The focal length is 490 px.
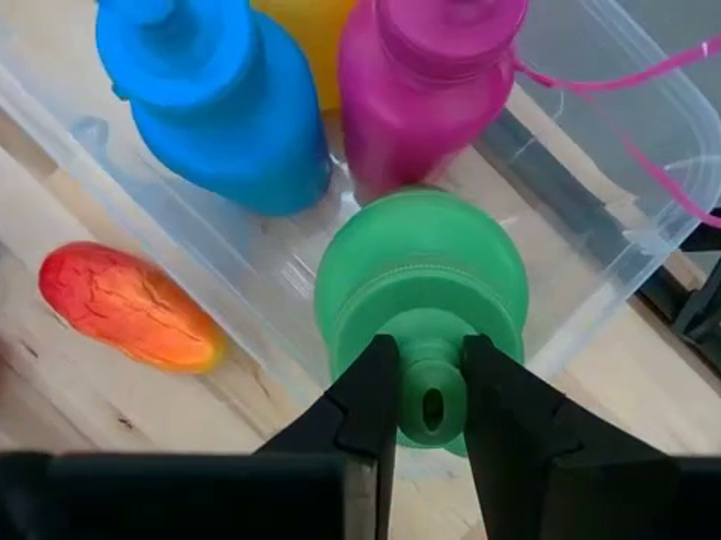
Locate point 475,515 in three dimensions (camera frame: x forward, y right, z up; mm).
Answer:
(325, 78, -167)

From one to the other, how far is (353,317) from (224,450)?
0.818ft

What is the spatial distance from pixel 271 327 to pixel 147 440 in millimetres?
199

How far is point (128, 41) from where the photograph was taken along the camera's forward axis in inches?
5.62

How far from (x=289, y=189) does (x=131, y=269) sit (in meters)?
0.108

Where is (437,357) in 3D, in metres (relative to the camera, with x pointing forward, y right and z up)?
(0.099, 0.016, -0.018)

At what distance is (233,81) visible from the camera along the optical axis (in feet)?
0.485

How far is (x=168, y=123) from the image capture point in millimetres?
173

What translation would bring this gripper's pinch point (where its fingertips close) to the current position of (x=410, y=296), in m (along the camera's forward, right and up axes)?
(0.008, -0.004, 0.013)

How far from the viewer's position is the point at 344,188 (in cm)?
32.8

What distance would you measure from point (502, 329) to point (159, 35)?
0.394 ft

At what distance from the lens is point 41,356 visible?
1.071 ft

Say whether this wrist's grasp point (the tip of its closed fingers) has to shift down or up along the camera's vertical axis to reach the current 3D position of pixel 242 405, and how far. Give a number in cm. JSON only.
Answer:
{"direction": "down", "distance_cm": 7.1}

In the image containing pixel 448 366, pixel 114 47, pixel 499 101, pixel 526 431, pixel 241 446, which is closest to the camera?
pixel 526 431

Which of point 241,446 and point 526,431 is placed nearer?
point 526,431

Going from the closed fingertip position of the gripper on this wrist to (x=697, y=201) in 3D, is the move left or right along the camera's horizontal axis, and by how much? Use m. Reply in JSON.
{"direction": "right", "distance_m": 0.114}

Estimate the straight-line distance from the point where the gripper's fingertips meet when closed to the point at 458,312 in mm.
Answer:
14

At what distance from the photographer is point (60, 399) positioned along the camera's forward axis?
32.6cm

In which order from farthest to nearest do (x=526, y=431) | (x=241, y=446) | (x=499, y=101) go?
(x=241, y=446) → (x=499, y=101) → (x=526, y=431)

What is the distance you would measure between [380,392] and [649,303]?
1.053 ft

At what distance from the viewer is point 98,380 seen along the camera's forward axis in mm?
326

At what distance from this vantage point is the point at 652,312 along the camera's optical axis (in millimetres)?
328

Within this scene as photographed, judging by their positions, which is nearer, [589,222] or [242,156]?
[242,156]

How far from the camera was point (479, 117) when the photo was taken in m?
0.181

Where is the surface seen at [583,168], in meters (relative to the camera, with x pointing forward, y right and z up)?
(0.323, 0.151, 0.069)

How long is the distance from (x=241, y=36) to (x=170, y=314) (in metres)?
0.176

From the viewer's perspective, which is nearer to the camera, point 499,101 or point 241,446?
point 499,101
